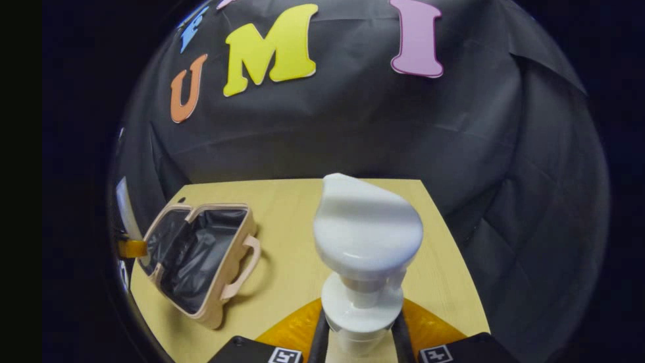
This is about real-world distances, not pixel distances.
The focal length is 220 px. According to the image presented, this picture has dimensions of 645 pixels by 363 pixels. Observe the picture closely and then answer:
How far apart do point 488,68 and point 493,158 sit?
1.236 ft

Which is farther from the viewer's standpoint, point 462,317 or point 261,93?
point 261,93

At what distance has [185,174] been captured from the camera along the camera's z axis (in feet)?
2.821

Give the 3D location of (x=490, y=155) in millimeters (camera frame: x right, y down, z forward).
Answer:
(575, -125, 544)

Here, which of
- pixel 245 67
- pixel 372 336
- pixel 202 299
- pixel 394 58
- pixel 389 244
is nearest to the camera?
pixel 389 244

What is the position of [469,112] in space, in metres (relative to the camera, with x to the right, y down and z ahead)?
(0.441, -0.265, 0.493)

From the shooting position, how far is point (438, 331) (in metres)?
0.068

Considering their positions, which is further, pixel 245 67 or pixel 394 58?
pixel 245 67

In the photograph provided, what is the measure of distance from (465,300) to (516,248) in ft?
1.683

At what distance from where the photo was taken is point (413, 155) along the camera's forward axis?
59.4cm

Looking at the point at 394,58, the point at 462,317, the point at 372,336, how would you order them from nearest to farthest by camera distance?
the point at 372,336 < the point at 462,317 < the point at 394,58

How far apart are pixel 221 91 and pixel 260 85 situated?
169 millimetres

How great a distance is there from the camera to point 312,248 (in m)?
0.413

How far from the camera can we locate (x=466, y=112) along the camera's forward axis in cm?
49.6

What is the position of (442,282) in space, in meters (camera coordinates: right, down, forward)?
(0.216, 0.211, 0.289)

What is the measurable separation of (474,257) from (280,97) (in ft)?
3.526

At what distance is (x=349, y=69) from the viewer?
0.481 metres

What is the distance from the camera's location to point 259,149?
67.0 cm

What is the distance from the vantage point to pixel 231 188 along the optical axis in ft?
2.288

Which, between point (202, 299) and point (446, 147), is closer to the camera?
point (202, 299)

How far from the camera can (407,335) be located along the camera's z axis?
71mm

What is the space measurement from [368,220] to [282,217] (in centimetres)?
47.1

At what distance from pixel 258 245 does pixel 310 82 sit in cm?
48.4
